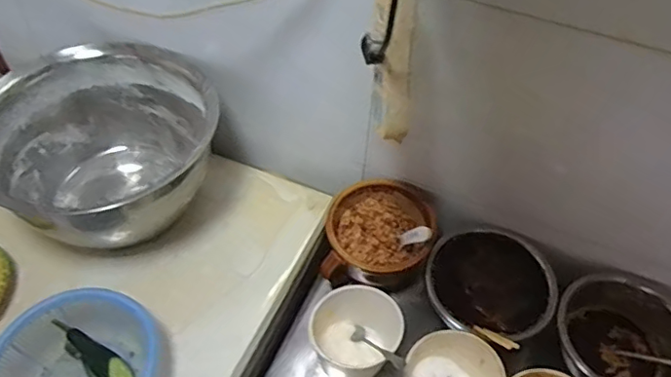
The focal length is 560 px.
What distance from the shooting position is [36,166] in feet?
2.624

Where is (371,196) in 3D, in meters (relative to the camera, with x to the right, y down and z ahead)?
(0.053, 0.012, 0.826)

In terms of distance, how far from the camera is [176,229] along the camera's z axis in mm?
797

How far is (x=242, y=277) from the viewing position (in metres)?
0.755

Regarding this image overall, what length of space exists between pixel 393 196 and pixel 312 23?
27.1 centimetres

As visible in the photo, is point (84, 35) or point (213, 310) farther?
point (84, 35)

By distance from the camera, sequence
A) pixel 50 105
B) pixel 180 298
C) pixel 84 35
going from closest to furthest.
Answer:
pixel 180 298, pixel 50 105, pixel 84 35

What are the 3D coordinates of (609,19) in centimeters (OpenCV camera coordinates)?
(27.0, -16.6, 55.4)

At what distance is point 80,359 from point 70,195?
0.911 ft

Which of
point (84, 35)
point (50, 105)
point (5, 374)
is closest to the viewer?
point (5, 374)

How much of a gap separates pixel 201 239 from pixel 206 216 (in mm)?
37

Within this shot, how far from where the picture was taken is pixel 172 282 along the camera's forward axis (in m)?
0.748

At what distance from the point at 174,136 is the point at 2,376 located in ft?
1.232

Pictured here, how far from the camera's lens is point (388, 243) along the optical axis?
794mm

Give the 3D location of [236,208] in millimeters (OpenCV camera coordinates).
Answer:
(-146, 30, 831)

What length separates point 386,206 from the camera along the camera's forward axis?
32.57 inches

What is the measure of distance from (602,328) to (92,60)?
31.81 inches

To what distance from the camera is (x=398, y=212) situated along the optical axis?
82.4 centimetres

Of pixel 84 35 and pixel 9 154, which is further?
pixel 84 35

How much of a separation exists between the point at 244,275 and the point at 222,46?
41.4cm

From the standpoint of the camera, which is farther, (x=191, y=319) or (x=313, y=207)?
(x=313, y=207)

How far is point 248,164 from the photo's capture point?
865mm

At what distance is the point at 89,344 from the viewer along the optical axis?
668 millimetres
